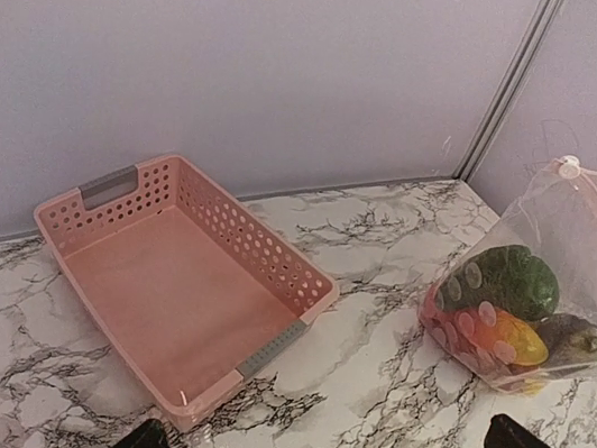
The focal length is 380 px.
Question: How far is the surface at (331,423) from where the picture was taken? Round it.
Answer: 0.34 m

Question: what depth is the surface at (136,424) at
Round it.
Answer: 0.30 m

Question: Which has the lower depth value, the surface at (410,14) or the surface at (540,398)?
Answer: the surface at (540,398)

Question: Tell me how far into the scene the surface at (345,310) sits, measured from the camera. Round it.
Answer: 0.46 m

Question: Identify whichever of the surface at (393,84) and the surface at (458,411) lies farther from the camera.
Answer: the surface at (393,84)

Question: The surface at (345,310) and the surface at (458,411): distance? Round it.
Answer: 0.19 m

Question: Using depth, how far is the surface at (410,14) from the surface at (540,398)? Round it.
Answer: 0.59 m

